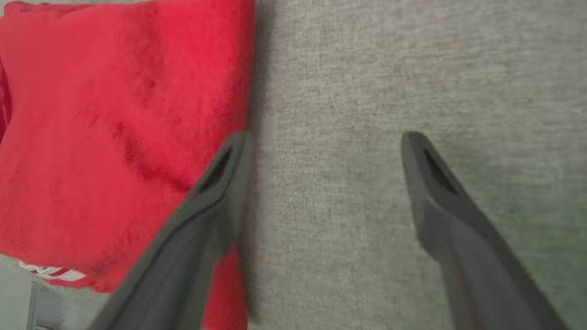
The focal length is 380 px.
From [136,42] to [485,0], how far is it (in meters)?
0.14

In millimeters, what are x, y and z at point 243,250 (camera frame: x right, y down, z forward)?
(-21, 35, 166)

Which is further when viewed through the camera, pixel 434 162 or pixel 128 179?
pixel 128 179

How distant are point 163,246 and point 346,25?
0.326 feet

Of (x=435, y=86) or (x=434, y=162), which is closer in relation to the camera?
(x=434, y=162)

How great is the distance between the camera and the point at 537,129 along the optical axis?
99mm

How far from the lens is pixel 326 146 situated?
139mm

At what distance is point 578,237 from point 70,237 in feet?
0.65

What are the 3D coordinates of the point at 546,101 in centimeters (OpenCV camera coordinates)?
(7.0, -1.7, 9.7)

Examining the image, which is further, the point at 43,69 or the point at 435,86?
the point at 43,69

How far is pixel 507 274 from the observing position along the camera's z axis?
0.06m

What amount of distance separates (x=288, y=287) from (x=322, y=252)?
0.072ft

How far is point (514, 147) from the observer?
10.3 centimetres

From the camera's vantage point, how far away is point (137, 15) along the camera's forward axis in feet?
0.55

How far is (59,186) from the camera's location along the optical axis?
0.612 feet

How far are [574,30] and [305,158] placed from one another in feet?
0.31

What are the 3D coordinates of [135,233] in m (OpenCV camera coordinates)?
(-0.064, 0.027, 0.161)

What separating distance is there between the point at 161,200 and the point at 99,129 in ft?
0.16

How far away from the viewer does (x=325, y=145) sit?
140mm

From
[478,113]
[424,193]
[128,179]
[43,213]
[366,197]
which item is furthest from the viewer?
[43,213]

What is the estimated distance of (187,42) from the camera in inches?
6.12

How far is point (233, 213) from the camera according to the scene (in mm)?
90

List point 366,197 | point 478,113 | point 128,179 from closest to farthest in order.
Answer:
point 478,113, point 366,197, point 128,179
